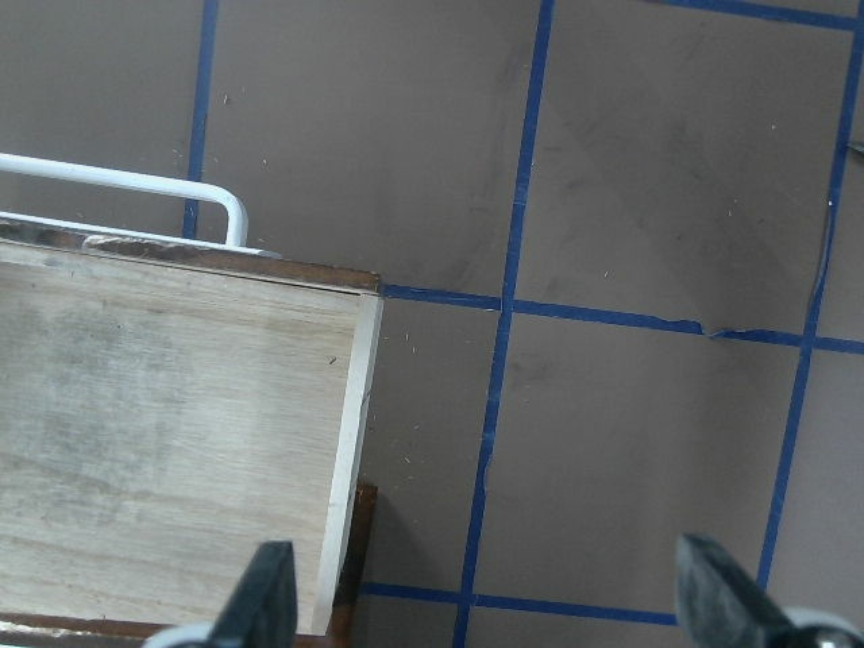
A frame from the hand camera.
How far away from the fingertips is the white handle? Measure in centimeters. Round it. roughly 29 centimetres
